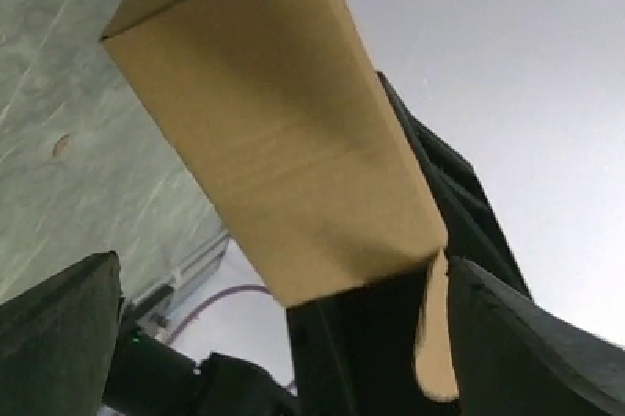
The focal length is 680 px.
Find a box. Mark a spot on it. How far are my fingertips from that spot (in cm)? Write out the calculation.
Where the fingertips would meet: at (281, 269), depth ≈ 14.9 cm
Box: at (230, 35), depth ≈ 15.0 cm
Forward = object depth - fingertip depth = 15.0 - 14.9 = 0.1 cm
Right of the fingertips ≈ -1.1 cm
Down from the fingertips ≈ -5.1 cm
Straight-line distance = sqrt(forward^2 + right^2 + down^2) = sqrt(0.1^2 + (-1.1)^2 + (-5.1)^2) = 5.2 cm
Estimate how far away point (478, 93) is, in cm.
71.7
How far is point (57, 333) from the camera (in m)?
0.112
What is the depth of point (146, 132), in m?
0.404
